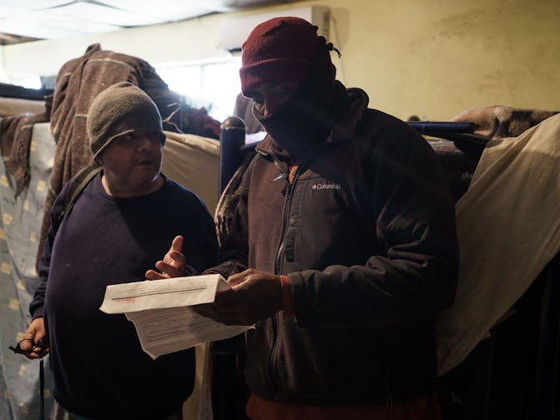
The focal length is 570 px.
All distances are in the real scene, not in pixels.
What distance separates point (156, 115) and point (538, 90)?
301 cm

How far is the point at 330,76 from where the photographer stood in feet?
3.87

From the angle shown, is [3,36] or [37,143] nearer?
[37,143]

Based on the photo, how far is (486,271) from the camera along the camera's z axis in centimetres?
125

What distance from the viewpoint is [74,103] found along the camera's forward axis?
2.40 meters

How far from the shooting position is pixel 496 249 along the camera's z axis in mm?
1244

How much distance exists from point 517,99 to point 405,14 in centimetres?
115

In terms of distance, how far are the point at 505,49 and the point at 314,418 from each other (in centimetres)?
359

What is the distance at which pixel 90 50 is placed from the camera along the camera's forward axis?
2590 millimetres

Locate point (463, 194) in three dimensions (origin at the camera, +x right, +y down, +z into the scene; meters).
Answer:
(0.45, -0.04, 1.40)

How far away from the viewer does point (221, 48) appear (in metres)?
5.74

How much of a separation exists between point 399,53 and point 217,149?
8.59ft

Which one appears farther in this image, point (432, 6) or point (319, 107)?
point (432, 6)

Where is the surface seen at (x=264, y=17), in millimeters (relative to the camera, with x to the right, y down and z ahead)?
(-149, -1800, 5326)

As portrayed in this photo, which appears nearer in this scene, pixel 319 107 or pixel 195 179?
pixel 319 107

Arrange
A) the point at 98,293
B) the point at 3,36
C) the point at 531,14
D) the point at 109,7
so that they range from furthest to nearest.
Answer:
the point at 3,36 → the point at 109,7 → the point at 531,14 → the point at 98,293

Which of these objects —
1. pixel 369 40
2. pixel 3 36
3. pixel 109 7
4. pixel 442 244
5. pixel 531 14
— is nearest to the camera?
pixel 442 244

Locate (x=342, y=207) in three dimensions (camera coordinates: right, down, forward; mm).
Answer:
(121, -5, 1107)

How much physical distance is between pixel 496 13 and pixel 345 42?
1.28 meters

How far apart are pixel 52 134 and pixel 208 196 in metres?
0.73

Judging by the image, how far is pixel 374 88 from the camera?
4.68m

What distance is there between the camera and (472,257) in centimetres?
128

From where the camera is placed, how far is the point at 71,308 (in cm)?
162
